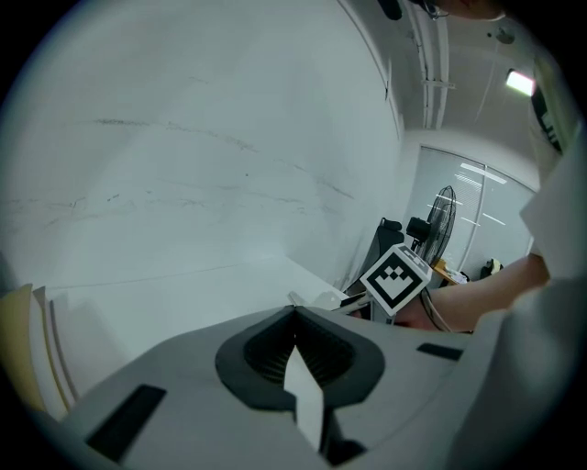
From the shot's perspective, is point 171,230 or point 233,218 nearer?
point 171,230

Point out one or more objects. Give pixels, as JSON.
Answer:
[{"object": "tan book", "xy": [20, 345]}]

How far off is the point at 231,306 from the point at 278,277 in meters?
0.168

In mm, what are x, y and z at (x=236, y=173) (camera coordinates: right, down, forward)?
(-134, -151, 295)

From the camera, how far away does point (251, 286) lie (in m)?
0.337

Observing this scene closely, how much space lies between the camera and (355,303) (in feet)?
0.607

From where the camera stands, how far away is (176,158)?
196mm

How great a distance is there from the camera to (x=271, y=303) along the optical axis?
1.021 feet

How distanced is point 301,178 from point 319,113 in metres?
0.254

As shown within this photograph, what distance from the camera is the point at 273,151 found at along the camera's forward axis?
339mm

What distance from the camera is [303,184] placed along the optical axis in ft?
1.525

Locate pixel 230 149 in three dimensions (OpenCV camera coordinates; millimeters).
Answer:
(-139, -196, 263)

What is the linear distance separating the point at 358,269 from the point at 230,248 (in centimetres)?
191.7

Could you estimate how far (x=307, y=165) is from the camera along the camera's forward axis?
17.55 inches

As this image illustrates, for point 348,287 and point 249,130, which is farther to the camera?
point 348,287

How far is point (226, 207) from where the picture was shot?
0.309 metres

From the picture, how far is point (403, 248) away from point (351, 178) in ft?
2.216

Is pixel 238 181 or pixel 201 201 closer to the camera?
pixel 201 201
